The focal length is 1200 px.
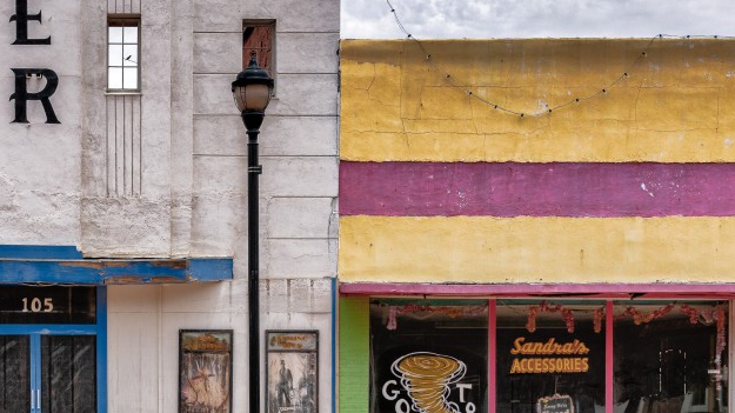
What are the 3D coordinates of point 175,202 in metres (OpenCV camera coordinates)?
(-2.46, -0.05, 15.35)

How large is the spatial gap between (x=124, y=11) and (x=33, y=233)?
3.03 m

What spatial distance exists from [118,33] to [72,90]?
1.01 metres

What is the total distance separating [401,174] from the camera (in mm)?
15886

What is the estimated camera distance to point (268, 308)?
51.1 ft

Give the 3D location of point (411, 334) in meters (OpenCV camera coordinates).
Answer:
(0.58, 1.71, 16.04)

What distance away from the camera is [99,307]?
50.0ft

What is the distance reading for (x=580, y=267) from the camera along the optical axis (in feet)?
53.0

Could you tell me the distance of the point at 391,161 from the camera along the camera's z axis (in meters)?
15.9

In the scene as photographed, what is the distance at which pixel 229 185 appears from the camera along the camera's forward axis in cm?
1546

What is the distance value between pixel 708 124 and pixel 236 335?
6.95 m

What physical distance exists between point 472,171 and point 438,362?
260cm

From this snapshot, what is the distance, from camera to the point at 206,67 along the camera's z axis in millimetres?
15397

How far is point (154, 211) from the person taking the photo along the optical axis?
50.1 ft

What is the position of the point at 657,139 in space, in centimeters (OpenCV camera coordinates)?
(393, -91, 1626)

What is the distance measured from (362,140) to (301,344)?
9.10 ft

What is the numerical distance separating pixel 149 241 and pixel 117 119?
161cm

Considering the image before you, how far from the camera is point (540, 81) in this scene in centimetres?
1609
